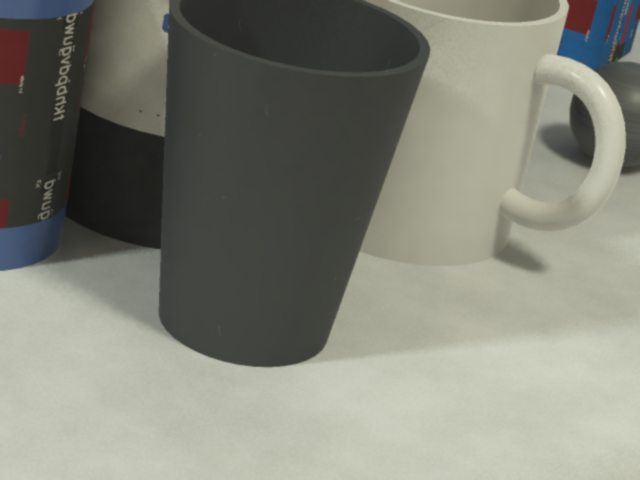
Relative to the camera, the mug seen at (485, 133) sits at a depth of 59 cm.
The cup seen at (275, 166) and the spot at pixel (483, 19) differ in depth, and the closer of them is the cup seen at (275, 166).
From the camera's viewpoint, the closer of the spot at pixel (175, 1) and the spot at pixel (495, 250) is the spot at pixel (175, 1).
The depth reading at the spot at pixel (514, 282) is 61 cm.
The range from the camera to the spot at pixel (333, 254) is 51 cm.
